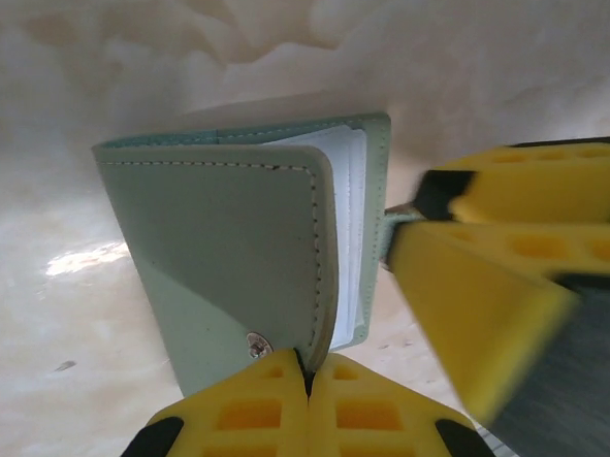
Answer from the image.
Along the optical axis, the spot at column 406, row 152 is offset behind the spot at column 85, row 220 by 3.6 cm.
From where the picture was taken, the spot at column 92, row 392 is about 14.3 cm away.
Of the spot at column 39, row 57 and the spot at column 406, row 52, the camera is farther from the spot at column 406, row 52.
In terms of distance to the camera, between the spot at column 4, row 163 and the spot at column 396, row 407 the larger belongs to the spot at column 4, row 163.
